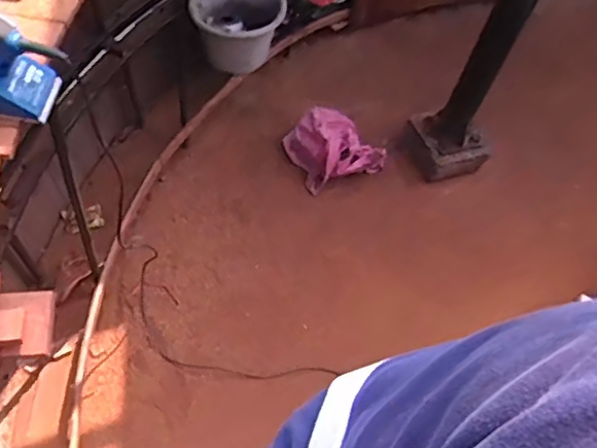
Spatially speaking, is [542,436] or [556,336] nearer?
[542,436]

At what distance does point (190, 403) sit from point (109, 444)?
0.201 metres

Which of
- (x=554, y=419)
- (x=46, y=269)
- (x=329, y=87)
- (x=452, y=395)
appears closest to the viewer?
(x=554, y=419)

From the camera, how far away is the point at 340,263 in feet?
5.600

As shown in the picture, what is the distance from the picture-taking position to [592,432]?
19.4 centimetres

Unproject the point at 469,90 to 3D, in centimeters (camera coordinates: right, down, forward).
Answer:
(44.6, -35.5, 167.8)

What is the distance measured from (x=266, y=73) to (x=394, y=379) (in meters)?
1.697

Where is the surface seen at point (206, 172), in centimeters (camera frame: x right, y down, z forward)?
(-27.4, -14.6, 171.9)

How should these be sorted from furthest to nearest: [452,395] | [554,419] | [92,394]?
[92,394] → [452,395] → [554,419]

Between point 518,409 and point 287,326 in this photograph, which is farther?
point 287,326

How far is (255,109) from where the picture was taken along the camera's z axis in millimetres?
1882

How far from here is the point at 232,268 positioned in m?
1.575

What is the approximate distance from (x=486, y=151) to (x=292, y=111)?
0.611 m

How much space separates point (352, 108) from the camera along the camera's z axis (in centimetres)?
216.5

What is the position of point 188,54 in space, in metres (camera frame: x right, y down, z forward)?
(-0.323, -0.485, 1.711)

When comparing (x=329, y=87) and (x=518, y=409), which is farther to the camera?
(x=329, y=87)

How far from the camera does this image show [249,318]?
4.981ft

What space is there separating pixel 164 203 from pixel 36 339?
1.127 metres

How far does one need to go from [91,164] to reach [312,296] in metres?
0.730

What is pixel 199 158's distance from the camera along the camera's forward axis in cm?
173.1

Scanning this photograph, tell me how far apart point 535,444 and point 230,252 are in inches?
55.96

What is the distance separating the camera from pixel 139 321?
145.6cm

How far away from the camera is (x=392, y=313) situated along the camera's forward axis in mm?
1750
